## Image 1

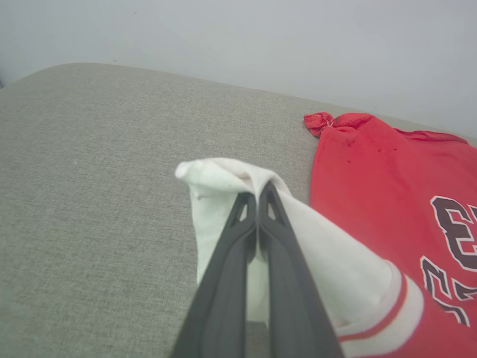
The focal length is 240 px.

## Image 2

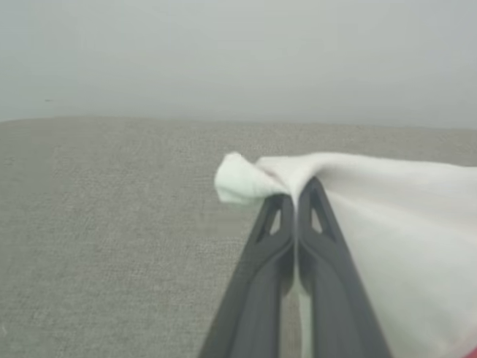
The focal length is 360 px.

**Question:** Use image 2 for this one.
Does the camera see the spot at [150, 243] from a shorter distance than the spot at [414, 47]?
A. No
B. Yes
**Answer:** B. Yes

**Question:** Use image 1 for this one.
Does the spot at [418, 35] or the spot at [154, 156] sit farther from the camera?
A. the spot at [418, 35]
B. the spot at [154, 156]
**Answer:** A. the spot at [418, 35]

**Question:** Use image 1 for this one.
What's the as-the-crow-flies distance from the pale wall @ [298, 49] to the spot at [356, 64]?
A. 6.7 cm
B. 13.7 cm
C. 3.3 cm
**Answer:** B. 13.7 cm

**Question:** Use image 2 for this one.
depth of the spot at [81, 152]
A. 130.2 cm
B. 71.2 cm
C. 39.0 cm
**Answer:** C. 39.0 cm

